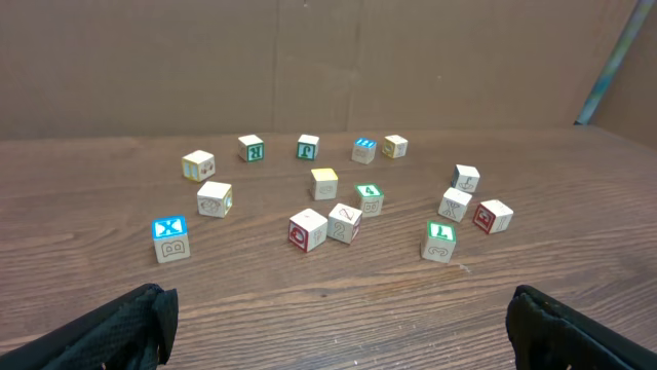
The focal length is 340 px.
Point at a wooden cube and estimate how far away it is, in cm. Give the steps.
Location: (309, 224)
Endpoints: (291, 217), (323, 241)
Apparent size = √((323 - 291)² + (241 - 217)²) = 40 px
Real size ≈ 4.5 cm
Distance from the camera = focal length × real size / apparent size = 340 × 4.5 / 40 = 38.2 cm
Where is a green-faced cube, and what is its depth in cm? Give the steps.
Location: (438, 236)
Endpoints: (434, 261), (442, 224)
Apparent size = √((442 - 434)² + (261 - 224)²) = 38 px
Real size ≈ 4.0 cm
Distance from the camera = focal length × real size / apparent size = 340 × 4.0 / 38 = 35.8 cm
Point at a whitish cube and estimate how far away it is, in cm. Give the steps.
Location: (345, 216)
Endpoints: (338, 240), (349, 207)
Apparent size = √((349 - 338)² + (240 - 207)²) = 35 px
Real size ≈ 3.9 cm
Distance from the camera = focal length × real size / apparent size = 340 × 3.9 / 35 = 37.9 cm
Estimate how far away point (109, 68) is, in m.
0.508
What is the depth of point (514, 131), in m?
0.805
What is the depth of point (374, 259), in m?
0.359
